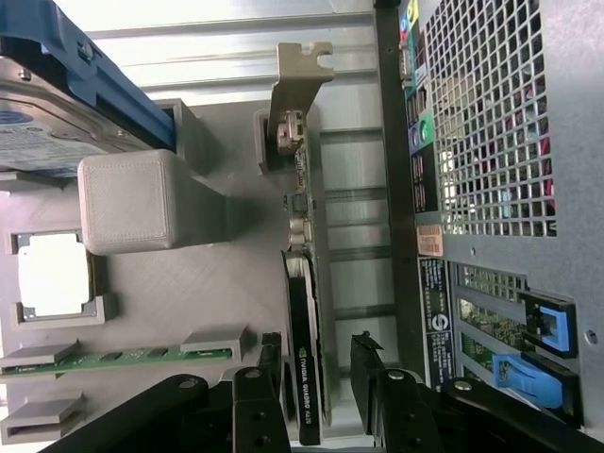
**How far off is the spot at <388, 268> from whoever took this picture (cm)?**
25.1

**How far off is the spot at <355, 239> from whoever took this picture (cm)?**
25.2

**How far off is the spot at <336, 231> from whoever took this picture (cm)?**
25.2

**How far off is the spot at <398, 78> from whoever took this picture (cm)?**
23.2

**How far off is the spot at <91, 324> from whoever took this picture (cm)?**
22.8

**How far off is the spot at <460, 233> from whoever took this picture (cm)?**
17.5

